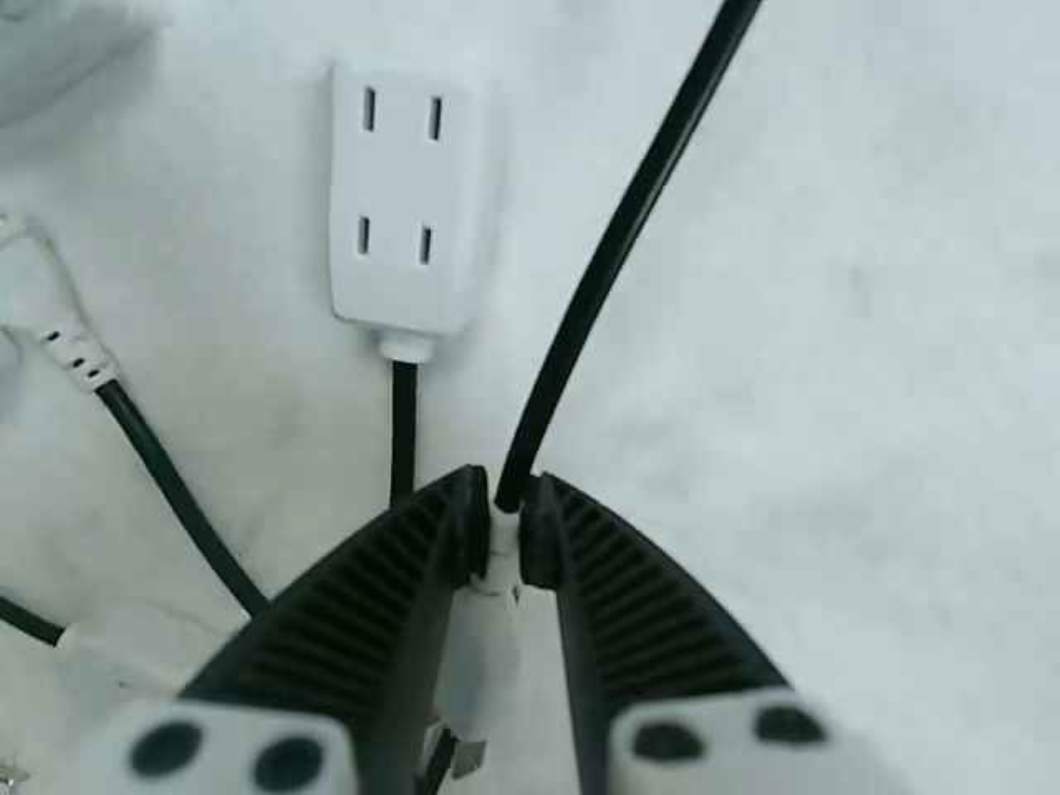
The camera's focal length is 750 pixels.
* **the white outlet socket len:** 59 mm
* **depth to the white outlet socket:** 150 mm
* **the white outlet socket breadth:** 34 mm
